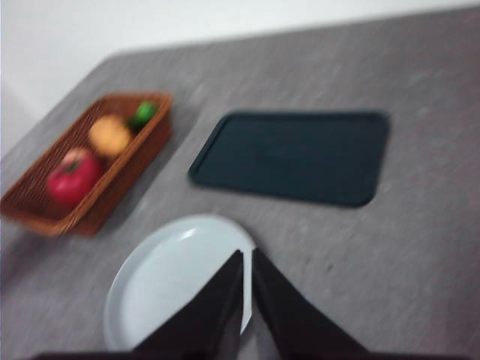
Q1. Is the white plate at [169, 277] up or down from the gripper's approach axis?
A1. The gripper should go down.

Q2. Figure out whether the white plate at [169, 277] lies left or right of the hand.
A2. For the white plate at [169, 277], it's left.

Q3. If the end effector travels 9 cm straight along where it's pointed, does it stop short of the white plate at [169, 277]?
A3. Yes.

